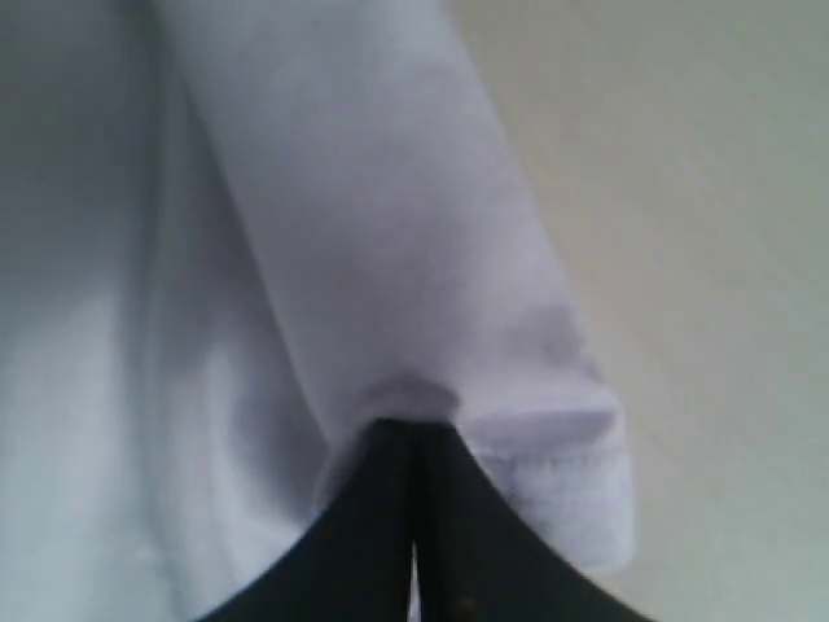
**Self-check: in my camera frame, up or down to aim at the stitched hem at (570, 473)?**
down

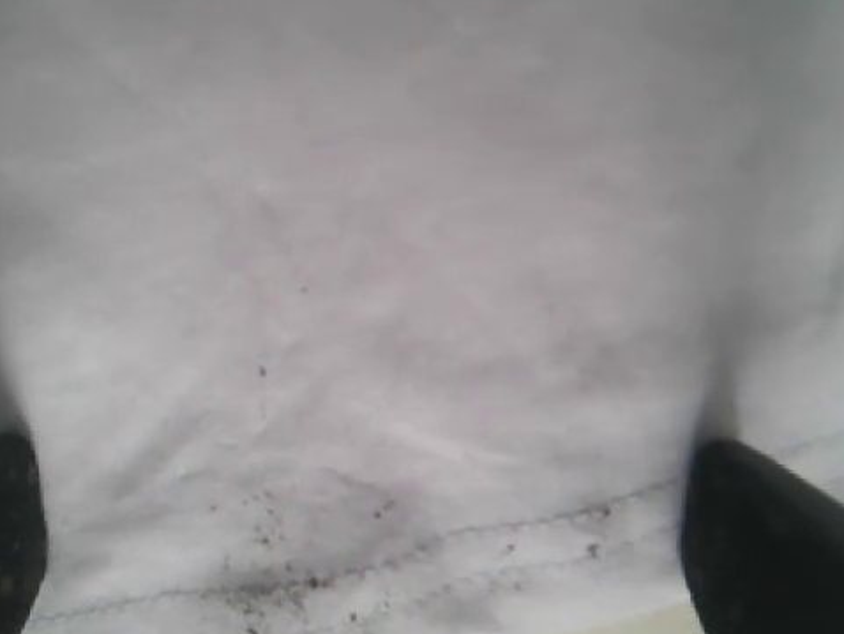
**Self-check: in my camera frame, up or down to aim at the stitched hem at (384, 569)?**
down

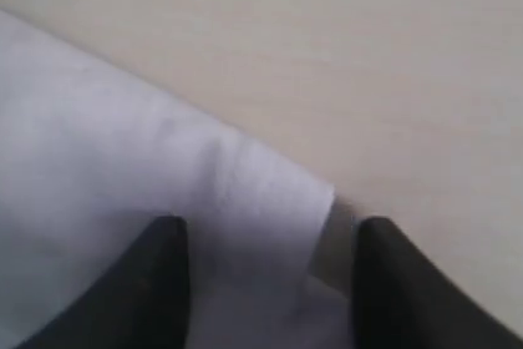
**Self-check: in my camera frame, up or down to aim at the white cloth at (35, 141)?**
up

